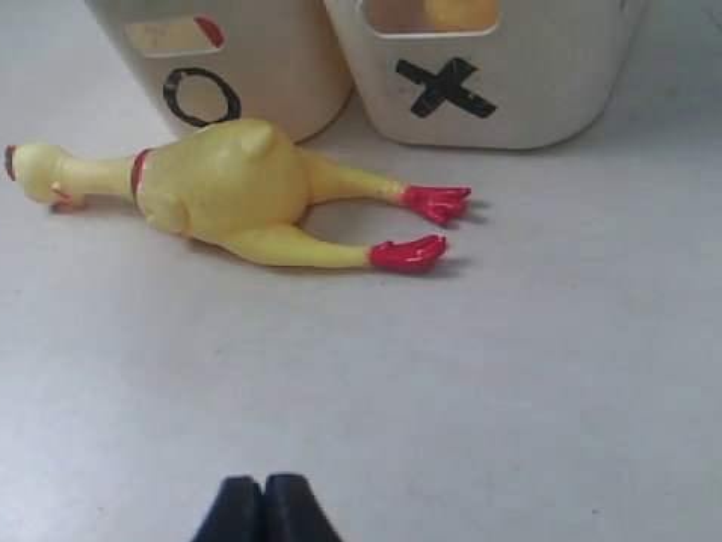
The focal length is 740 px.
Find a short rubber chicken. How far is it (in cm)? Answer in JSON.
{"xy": [233, 184], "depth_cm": 45.8}
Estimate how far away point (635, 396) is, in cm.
35.5
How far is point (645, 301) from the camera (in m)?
0.38
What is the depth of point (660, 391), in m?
0.35
